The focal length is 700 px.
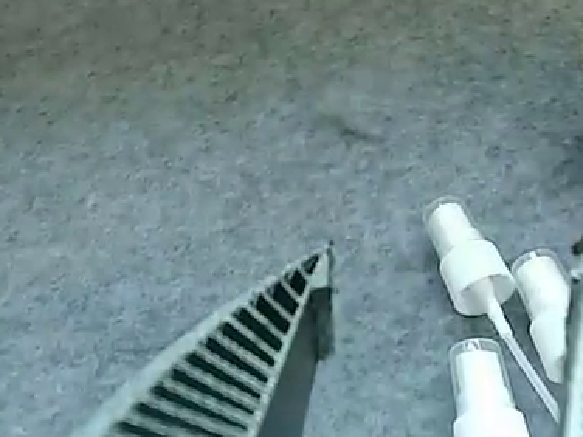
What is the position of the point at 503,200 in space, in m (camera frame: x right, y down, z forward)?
(0.084, -0.007, 0.273)

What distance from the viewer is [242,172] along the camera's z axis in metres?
0.325

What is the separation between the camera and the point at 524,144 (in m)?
0.287

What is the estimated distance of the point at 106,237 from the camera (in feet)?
1.068

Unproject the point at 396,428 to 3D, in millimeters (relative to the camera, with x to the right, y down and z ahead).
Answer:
(35, 69, 235)

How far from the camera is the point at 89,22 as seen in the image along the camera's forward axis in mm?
438

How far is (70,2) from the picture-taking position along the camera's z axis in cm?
45.8

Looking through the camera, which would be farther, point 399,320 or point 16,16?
point 16,16

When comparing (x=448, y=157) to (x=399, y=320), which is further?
(x=448, y=157)

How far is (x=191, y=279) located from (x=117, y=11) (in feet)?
0.715

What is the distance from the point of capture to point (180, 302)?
29.2 centimetres

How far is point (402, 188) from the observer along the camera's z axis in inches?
11.49

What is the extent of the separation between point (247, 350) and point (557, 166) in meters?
0.208

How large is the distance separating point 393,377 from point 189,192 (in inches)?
5.24

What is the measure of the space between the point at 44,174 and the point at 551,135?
246 millimetres

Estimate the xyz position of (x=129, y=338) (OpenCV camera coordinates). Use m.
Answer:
(-0.063, 0.047, 0.289)

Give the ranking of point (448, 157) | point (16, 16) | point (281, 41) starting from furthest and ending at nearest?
point (16, 16)
point (281, 41)
point (448, 157)

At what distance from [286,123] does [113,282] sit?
10.6 centimetres

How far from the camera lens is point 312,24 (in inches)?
14.79

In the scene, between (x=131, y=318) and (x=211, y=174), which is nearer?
(x=131, y=318)

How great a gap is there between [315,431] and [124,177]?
0.536ft

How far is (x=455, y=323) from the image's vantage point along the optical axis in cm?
25.0

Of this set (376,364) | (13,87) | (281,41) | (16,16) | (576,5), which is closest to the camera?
(376,364)
